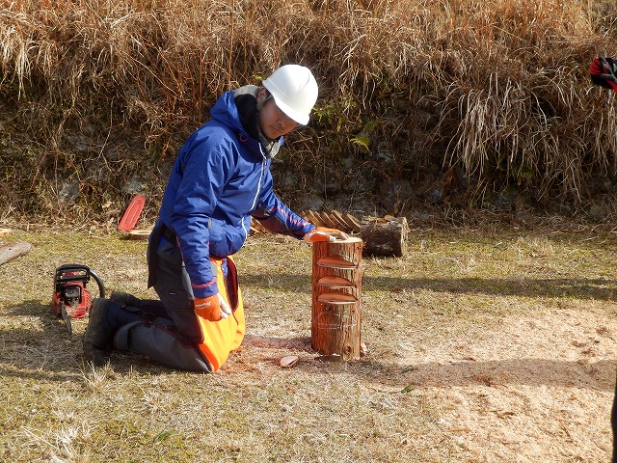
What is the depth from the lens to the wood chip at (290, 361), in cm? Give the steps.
Edges: (278, 361), (298, 361)
Physical size parallel to the image plane ≈ 11.6 cm
Size in pixels = 298 − 278 = 20 px
Focal length ≈ 700 px
Distance from the camera = focal length × physical size ÷ size in pixels = 700 × 11.6 ÷ 20 = 406.0 cm
